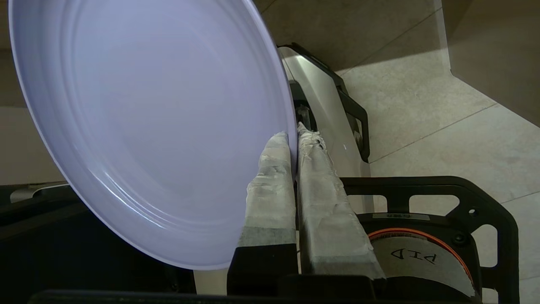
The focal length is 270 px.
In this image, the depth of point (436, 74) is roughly 33.4 inches.
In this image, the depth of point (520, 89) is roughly 15.9 inches.
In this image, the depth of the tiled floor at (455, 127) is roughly 35.1 inches.
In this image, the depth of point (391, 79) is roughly 35.2 inches.
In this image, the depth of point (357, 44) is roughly 34.7 inches.
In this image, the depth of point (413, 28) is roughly 32.1 inches.
